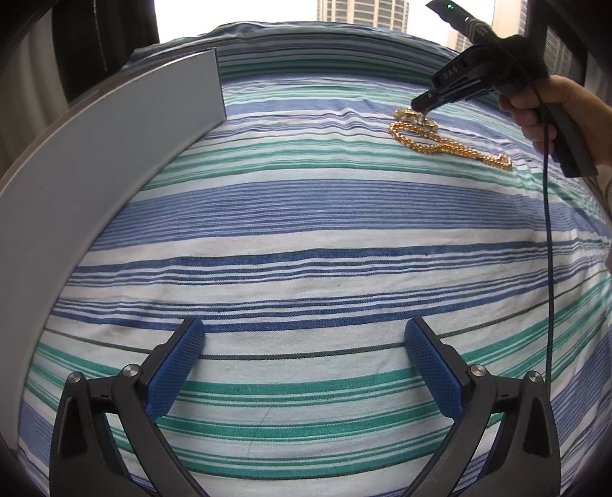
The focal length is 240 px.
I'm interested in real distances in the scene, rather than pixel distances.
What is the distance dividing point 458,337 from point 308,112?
279mm

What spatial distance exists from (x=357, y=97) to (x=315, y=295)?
324 mm

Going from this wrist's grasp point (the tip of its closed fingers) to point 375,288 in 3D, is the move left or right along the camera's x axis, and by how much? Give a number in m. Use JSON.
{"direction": "right", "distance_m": 0.038}

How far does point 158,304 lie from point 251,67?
1.679ft

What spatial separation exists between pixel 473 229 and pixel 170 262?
215 mm

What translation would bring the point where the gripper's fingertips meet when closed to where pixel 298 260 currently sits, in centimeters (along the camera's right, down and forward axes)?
(-0.3, -3.0, 0.1)

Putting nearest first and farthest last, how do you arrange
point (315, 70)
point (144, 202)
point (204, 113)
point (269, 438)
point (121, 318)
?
point (269, 438), point (121, 318), point (144, 202), point (204, 113), point (315, 70)

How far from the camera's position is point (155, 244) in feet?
0.454

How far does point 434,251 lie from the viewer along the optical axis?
13.6 centimetres

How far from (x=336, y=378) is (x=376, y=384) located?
0.019 m

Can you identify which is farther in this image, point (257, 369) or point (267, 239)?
point (267, 239)

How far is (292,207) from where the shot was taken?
0.156 meters

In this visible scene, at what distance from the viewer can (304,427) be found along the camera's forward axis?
0.082m

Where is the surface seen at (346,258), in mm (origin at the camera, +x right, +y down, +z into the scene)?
(24, 3, 133)

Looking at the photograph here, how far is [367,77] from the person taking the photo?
0.393 m

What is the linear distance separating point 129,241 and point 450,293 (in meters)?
0.219

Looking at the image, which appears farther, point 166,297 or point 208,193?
point 208,193

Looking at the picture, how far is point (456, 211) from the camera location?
0.158 metres

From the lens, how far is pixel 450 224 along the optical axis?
0.149m

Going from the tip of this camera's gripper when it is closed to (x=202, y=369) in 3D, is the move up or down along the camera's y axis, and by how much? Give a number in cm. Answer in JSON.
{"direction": "down", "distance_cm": 2.2}

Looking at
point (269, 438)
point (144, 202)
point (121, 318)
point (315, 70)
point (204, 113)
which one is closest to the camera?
point (269, 438)

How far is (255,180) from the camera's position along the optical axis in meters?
0.174

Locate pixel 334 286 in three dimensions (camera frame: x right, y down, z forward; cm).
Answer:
(1.6, 1.8, 12.3)

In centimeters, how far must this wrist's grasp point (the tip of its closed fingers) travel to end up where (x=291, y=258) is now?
3.2

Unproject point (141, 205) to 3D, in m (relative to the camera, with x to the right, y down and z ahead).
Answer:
(-0.137, -0.039, 0.162)

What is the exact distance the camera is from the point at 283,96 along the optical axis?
295mm

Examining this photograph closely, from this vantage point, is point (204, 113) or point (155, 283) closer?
point (155, 283)
